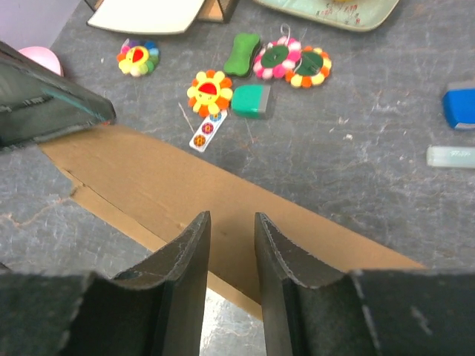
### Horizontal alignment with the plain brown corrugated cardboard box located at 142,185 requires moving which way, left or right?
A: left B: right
A

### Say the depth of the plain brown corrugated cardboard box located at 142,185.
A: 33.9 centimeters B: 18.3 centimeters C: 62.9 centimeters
B

